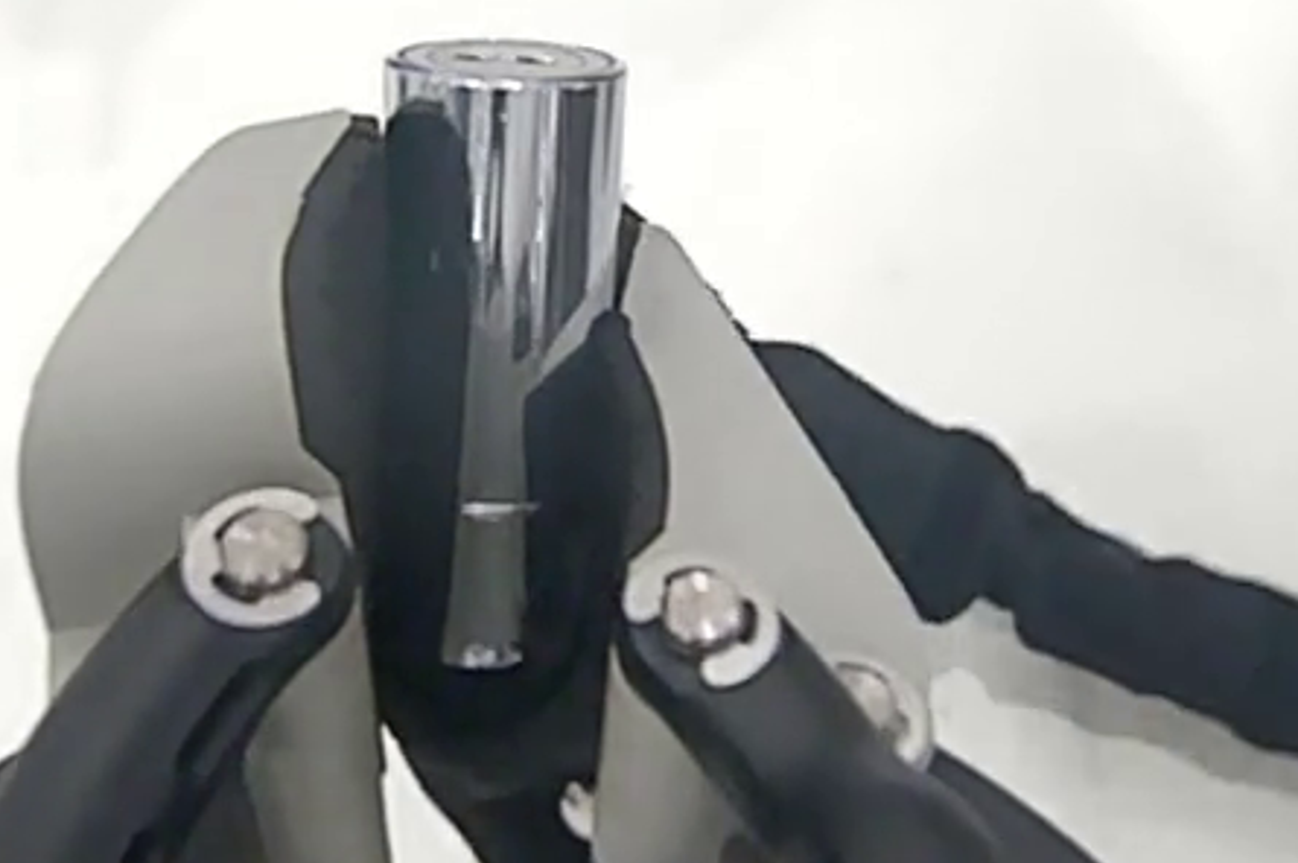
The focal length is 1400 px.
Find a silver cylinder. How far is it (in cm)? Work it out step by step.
Pixel: (532, 182)
Edge pixels: (504, 42), (504, 666)
Size in the image = 666 − 42 = 624 px
True size ≈ 4.8 cm
Distance from the camera = focal length × true size / size in the image = 1400 × 4.8 / 624 = 10.8 cm
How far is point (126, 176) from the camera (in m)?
0.341
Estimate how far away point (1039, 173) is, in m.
0.294
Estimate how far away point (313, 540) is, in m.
0.085
